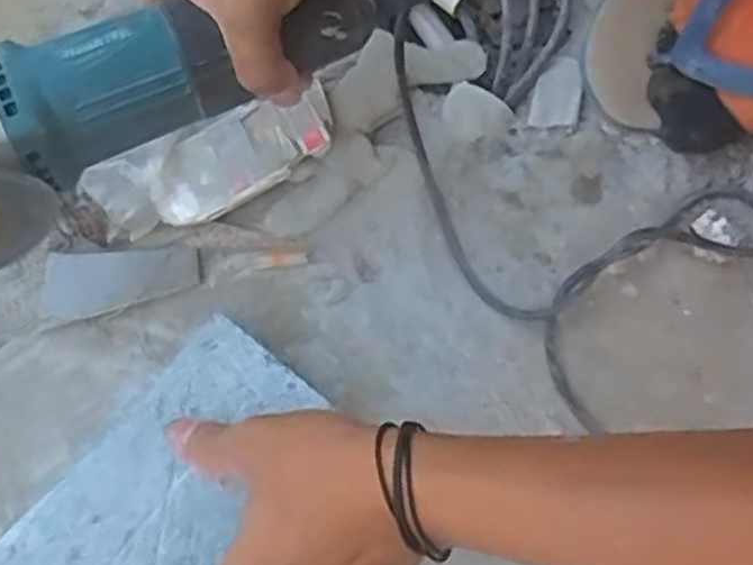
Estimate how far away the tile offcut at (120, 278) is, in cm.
55.0
